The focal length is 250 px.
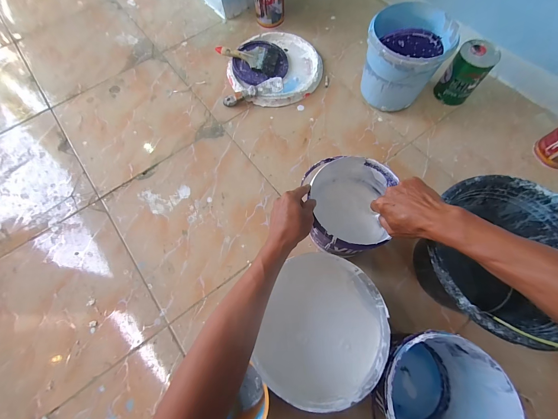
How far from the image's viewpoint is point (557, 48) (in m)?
0.708

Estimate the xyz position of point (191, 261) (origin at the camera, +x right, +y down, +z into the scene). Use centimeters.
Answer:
(-22.1, 13.1, 64.3)

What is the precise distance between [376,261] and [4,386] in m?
0.887

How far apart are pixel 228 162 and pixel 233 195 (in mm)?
109

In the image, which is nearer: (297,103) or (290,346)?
(290,346)

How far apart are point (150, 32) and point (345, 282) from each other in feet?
3.551

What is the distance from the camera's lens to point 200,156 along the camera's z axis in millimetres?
746

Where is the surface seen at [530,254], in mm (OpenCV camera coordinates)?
(275, 49, 278)

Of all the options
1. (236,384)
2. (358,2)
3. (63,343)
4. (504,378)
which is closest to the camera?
(236,384)

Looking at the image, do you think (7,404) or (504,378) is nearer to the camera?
(504,378)

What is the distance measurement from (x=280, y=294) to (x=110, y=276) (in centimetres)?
43.7

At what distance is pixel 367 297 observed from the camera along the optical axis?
0.478 metres

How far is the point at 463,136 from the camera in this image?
74.7 centimetres

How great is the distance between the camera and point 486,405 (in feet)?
1.400

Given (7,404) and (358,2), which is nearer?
(7,404)

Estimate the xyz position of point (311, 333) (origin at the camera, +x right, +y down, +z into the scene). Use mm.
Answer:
(63, 239, 490)

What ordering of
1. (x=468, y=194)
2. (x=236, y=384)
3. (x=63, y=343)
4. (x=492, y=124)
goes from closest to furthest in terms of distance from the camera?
(x=236, y=384) < (x=468, y=194) < (x=63, y=343) < (x=492, y=124)

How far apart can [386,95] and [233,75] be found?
47.7 cm

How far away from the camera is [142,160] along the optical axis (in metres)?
0.743

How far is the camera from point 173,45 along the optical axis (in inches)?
35.74

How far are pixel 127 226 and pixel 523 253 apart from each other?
0.776 meters

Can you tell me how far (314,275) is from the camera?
0.520 meters

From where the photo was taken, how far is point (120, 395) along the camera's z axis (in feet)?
1.768
